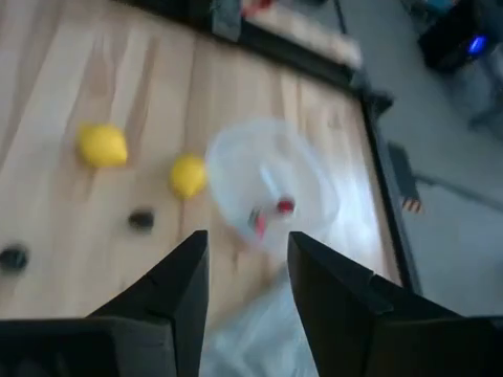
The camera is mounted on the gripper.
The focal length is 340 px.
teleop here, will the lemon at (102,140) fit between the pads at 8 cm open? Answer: yes
